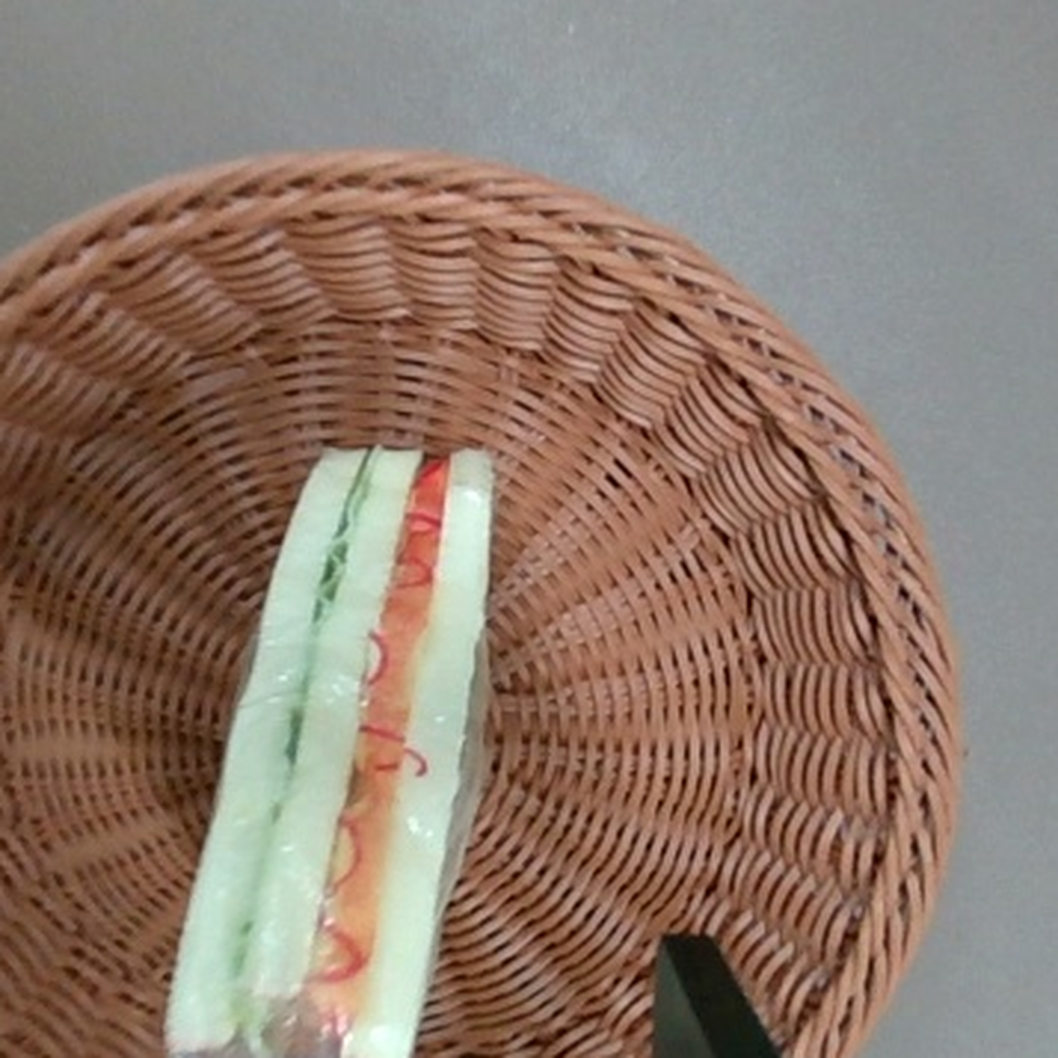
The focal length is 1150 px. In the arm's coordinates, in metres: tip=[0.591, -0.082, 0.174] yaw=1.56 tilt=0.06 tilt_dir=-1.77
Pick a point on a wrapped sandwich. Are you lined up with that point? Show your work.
Wrapped sandwich: pixel (336, 792)
Going straight down, the gripper lands at: (371, 780)
Offset right in the image ≈ -0.007 m
Offset up in the image ≈ -0.002 m
Image right, in the arm's axes = (cos(yaw), sin(yaw)) = (cos(1.56), sin(1.56)) = (0.011, 1.000)
Image up, in the arm's axes = (-sin(yaw), cos(yaw)) = (-1.000, 0.011)
Move = offset right × image right + offset up × image up = -0.007 × (0.011, 1.000) + (-0.002) × (-1.000, 0.011) = (0.002, -0.007) m
New position = tip + move = (0.591, -0.082) + (0.002, -0.007) = (0.593, -0.089) m
Length of the move = √(0.002² + (-0.007)²) = 0.007 m
Lined up (within 0.02 m)? 0.007 < 0.02, so yes
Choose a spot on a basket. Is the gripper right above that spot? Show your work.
Basket: pixel (700, 446)
Going straight down, the gripper lands at: (371, 780)
Offset right in the image ≈ 0.079 m
Offset up in the image ≈ 0.065 m
Image right, in the arm's axes = (cos(yaw), sin(yaw)) = (cos(1.56), sin(1.56)) = (0.011, 1.000)
Image up, in the arm's axes = (-sin(yaw), cos(yaw)) = (-1.000, 0.011)
Move = offset right × image right + offset up × image up = 0.079 × (0.011, 1.000) + 0.065 × (-1.000, 0.011) = (-0.064, 0.080) m
New position = tip + move = (0.591, -0.082) + (-0.064, 0.080) = (0.527, -0.002) m
Length of the move = √((-0.064)² + 0.080²) = 0.102 m
Lined up (within 0.02 m)? 0.102 ≥ 0.02, so no
